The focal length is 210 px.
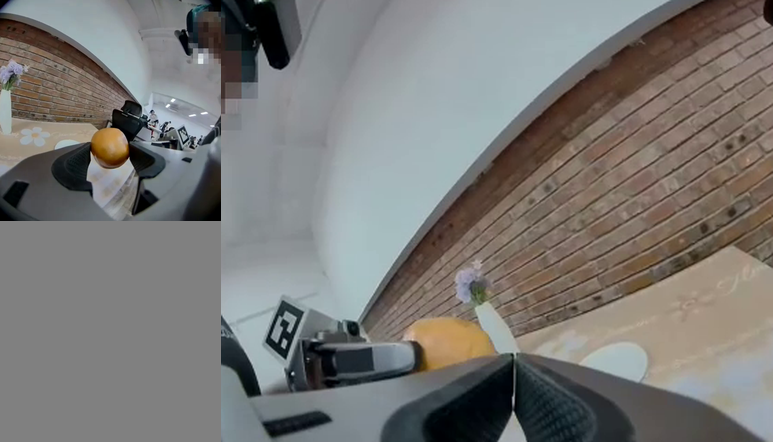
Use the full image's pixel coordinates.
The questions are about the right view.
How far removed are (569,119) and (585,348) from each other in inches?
30.01

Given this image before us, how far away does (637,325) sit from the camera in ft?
1.190

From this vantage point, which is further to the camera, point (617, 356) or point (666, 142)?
point (666, 142)

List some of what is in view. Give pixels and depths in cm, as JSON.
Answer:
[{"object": "white plate", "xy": [607, 360], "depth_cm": 31.4}]

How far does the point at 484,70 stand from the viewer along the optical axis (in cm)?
75.3

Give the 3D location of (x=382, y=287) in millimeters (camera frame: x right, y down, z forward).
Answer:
(-975, 534, 1580)

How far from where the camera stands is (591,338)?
43.9 cm

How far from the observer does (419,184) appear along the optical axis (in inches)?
40.61

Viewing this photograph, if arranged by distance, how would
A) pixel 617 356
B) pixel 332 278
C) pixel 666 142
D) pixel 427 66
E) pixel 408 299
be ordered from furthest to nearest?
pixel 332 278, pixel 408 299, pixel 427 66, pixel 666 142, pixel 617 356

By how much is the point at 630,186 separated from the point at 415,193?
0.972 metres

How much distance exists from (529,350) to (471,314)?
2.065ft

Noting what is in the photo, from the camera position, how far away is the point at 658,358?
23.6cm

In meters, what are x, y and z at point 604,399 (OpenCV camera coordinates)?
(0.037, 0.062, 0.050)

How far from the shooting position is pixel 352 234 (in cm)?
167.6

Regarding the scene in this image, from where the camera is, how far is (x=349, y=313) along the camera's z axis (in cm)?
227.7

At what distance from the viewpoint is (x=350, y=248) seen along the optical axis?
5.767 ft

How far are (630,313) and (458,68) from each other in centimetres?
110.2

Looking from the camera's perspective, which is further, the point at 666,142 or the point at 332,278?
the point at 332,278
